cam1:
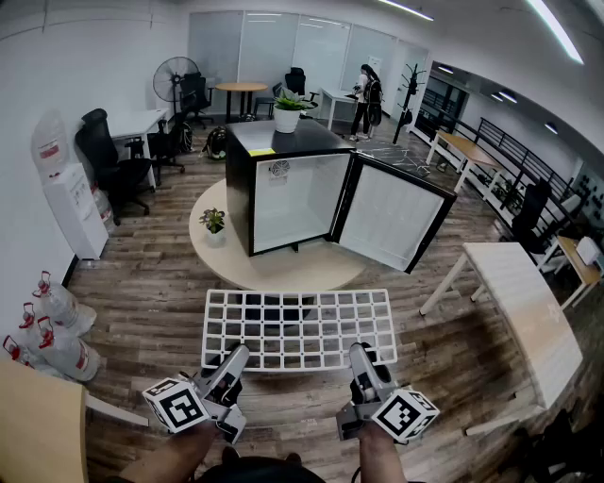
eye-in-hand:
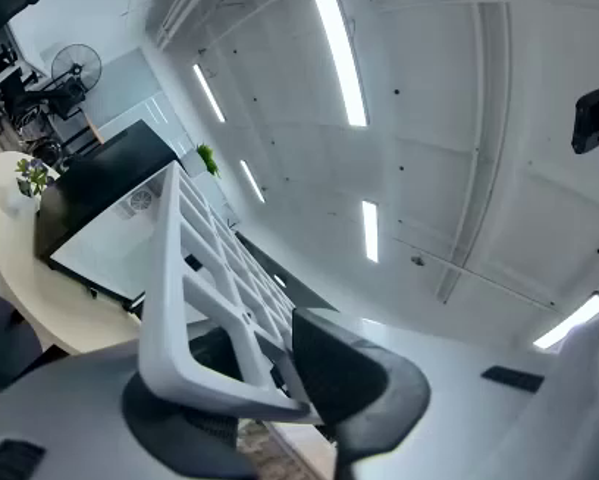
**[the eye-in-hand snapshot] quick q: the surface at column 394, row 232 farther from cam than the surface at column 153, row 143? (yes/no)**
yes

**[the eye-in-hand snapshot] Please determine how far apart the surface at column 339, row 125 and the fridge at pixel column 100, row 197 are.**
3.3 m

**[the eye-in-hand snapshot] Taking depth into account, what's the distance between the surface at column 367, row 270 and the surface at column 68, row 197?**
Approximately 4.5 m.

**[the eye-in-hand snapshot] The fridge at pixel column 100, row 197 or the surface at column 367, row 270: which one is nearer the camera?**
Closer: the fridge at pixel column 100, row 197

